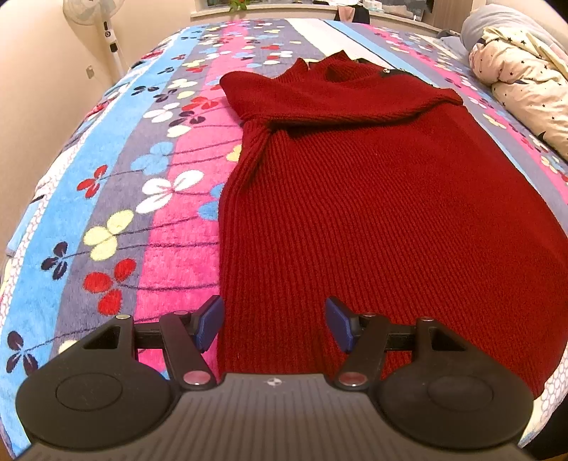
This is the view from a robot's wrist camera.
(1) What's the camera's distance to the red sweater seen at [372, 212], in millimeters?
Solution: 247 millimeters.
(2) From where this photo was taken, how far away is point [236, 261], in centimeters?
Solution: 21.2 centimeters.
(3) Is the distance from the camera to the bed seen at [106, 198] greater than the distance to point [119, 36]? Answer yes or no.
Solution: No.
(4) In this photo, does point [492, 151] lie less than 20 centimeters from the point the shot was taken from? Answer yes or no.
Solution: No.
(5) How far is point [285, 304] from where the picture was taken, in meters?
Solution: 0.193 meters.
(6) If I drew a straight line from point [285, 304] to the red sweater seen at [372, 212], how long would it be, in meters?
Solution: 0.127 meters.
